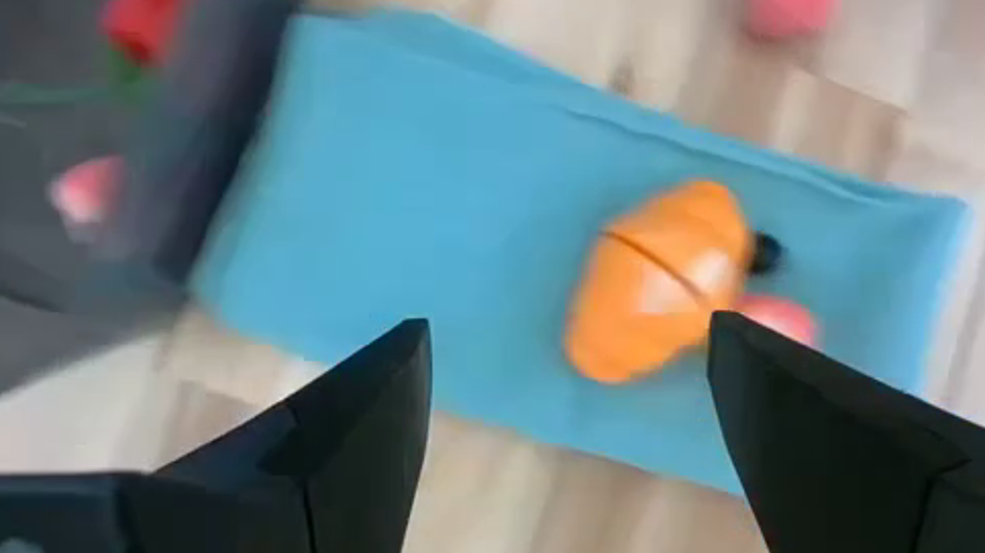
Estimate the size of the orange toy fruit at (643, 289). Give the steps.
Actual size ≈ 6.5 cm
Edges: (565, 335), (748, 229)
Size in the image = √((748 − 565)² + (335 − 229)²) = 211 px
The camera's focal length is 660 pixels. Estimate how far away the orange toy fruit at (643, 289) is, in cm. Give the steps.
Depth = focal length × actual size / size in the image = 660 × 6.5 / 211 = 20.3 cm
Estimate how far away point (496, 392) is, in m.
0.216
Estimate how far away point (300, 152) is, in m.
0.203
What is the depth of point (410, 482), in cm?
9.1
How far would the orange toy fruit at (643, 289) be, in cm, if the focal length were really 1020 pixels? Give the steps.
Depth = focal length × actual size / size in the image = 1020 × 6.5 / 211 = 31.4 cm
